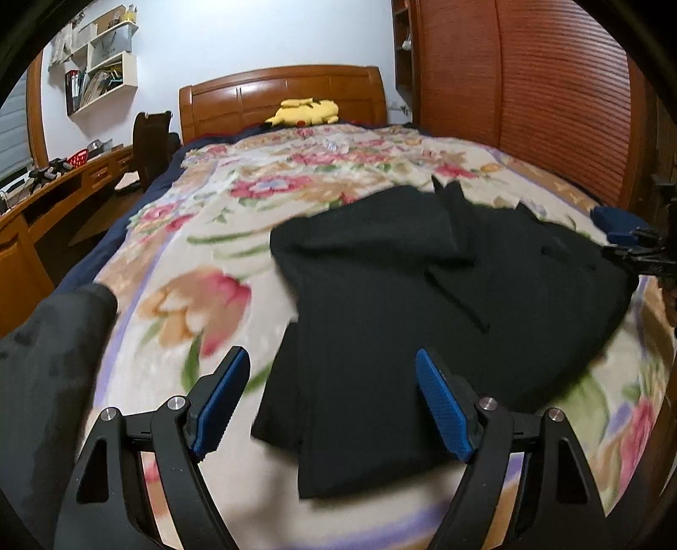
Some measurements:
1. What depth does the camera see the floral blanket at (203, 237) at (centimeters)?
38.5
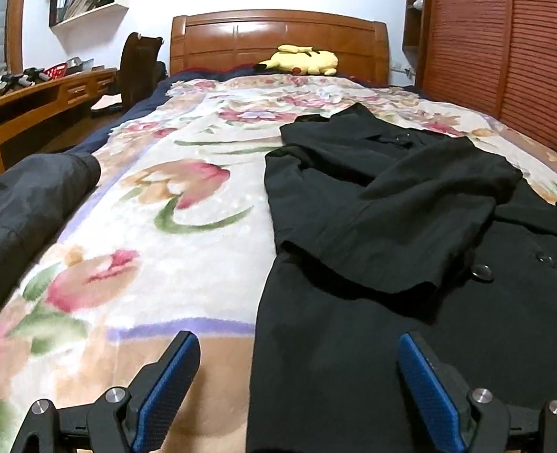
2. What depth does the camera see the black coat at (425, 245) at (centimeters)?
17.7
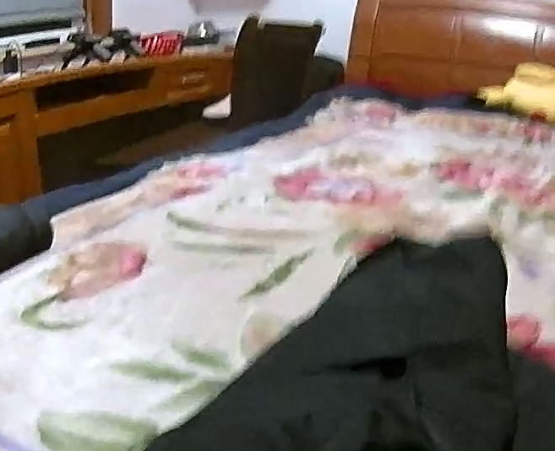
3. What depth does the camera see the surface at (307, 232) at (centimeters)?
54.9
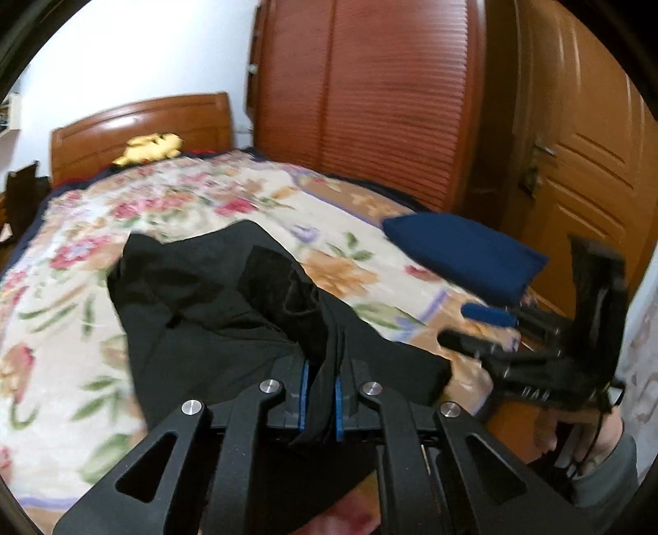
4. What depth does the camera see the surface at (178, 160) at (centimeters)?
123.1
